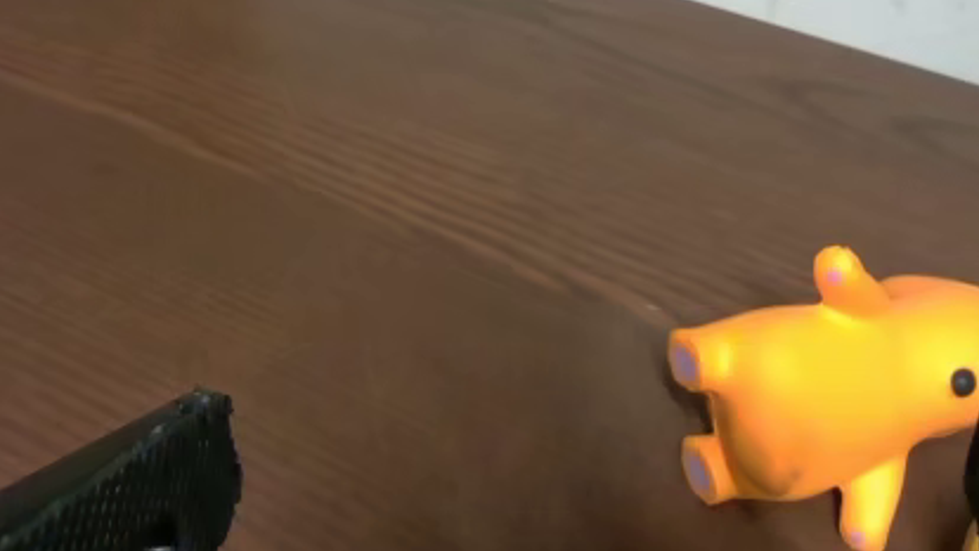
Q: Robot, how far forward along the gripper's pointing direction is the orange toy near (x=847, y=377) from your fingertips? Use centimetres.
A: 12.0
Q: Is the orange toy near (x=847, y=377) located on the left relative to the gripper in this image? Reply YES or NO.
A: NO
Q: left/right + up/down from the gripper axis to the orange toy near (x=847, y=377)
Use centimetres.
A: 8.2 right, 9.7 down
